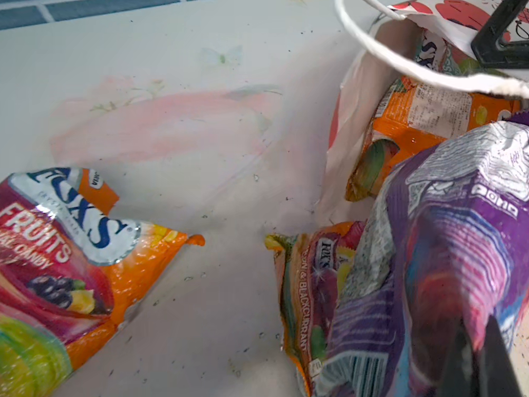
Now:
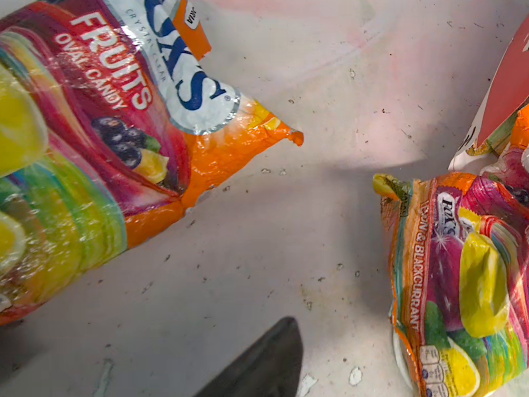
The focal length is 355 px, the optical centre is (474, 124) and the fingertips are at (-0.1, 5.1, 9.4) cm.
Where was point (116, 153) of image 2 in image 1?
[50, 301]
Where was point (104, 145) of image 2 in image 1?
[39, 298]
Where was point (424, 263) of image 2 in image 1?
[309, 295]
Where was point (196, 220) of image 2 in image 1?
[133, 335]
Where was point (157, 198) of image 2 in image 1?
[90, 324]
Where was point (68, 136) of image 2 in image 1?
[8, 300]
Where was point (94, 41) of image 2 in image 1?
[16, 224]
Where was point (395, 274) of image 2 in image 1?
[286, 311]
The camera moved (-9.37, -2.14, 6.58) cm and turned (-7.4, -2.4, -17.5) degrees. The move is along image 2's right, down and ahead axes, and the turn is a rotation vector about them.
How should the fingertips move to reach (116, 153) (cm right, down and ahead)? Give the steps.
Same point in image 1: (50, 301)
Lens distortion: small
Without the rotation = (50, 301) rotated by (7.4, 2.4, 17.5) degrees = (72, 121)
Shift in x = 72 - 116 = -44 px
Pixels from centre = 72 - 474 = -402 px
Depth = (focal length * move right - pixels from centre * move ahead) / shift = (355 * (-9.37) - (-402) * 6.58) / (-44) = (-3326.35 - (-2645.16)) / (-44) = -681.19 / (-44) = 15.5 cm
Right of the camera ~ -15.7 cm
Down from the camera ~ 1.1 cm
From the fingertips = (right, down, depth) - fingertips = (-15.7, 1.1, 15.5) - (-0.1, 5.1, 9.4) = (-15.6, -4.0, 6.1) cm
Between the fingers? no
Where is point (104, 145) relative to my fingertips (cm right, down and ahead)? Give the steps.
Same point in image 1: (39, 298)
Lens distortion: small
Without the rotation = (39, 298) rotated by (7.4, 2.4, 17.5) degrees = (63, 115)
Shift in x = 63 - 104 = -41 px
Pixels from centre = 63 - 474 = -411 px
Depth = (focal length * move right - pixels from centre * move ahead) / shift = (355 * (-9.37) - (-411) * 6.58) / (-41) = (-3326.35 - (-2704.38)) / (-41) = -621.97 / (-41) = 15.2 cm
Right of the camera ~ -15.9 cm
Down from the camera ~ 0.7 cm
From the fingertips = (right, down, depth) - fingertips = (-15.9, 0.7, 15.2) - (-0.1, 5.1, 9.4) = (-15.8, -4.4, 5.8) cm
Between the fingers? no
